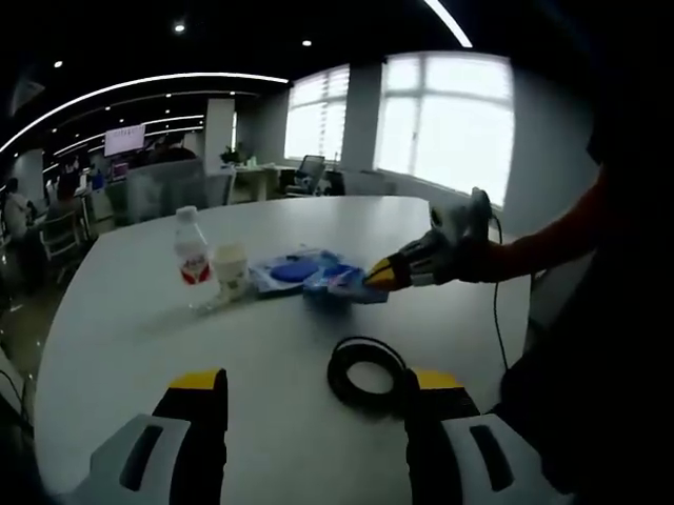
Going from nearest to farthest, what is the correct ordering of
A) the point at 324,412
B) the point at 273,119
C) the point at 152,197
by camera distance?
the point at 324,412, the point at 152,197, the point at 273,119

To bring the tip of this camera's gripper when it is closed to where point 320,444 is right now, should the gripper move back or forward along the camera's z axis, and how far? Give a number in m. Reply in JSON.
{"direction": "forward", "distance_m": 0.060}

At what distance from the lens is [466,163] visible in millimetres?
1828

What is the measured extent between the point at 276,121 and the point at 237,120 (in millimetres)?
1658

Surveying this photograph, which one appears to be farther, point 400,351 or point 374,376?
point 400,351

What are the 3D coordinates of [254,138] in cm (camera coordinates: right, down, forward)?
(-203.0, -355.3, 521.9)

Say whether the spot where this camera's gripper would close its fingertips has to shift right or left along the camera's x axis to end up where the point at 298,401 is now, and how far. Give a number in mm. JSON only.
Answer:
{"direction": "left", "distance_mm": 33}

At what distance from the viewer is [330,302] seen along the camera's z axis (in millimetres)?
407

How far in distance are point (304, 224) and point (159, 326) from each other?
57.6cm

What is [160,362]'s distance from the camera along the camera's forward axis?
240 mm

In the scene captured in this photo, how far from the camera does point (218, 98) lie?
152.87 inches

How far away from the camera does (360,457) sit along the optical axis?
0.171 meters

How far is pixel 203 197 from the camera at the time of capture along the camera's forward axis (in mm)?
1026

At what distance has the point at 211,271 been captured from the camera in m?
0.329

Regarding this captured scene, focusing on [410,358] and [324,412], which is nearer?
[324,412]

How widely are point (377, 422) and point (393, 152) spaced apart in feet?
9.787

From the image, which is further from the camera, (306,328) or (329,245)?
(329,245)

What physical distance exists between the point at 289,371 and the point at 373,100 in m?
3.331

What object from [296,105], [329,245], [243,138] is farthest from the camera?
[243,138]

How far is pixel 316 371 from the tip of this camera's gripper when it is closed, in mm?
175

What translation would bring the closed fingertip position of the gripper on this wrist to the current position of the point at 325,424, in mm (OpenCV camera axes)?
(1, 129, 84)

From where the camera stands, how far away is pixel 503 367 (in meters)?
0.262

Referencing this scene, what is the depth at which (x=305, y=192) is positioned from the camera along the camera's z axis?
8.456ft

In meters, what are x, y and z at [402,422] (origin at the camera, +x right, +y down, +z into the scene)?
(0.090, 0.186, 0.208)

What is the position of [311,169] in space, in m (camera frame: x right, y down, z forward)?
(-0.223, -1.311, 2.829)

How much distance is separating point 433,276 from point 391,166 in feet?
9.202

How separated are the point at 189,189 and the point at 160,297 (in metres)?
0.849
